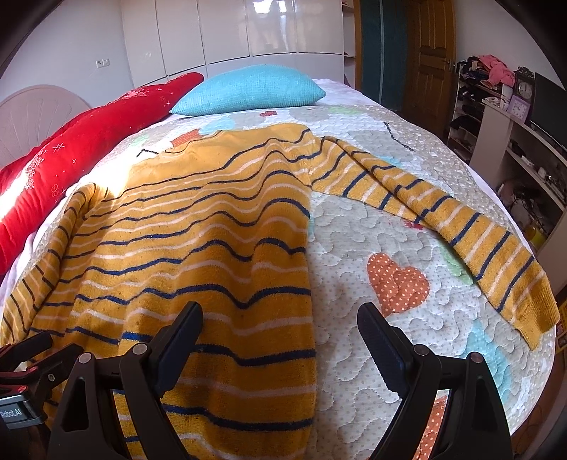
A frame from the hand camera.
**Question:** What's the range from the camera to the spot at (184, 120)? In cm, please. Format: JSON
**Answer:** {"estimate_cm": 52.4}

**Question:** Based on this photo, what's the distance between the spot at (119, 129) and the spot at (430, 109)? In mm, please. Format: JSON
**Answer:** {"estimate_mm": 2858}

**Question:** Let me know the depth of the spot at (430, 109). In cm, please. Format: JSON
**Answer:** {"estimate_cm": 171.6}

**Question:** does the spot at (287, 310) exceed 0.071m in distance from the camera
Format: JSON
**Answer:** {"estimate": true}

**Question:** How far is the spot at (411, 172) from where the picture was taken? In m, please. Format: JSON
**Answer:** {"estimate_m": 0.264}

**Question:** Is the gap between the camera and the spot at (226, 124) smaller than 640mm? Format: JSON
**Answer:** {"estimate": true}

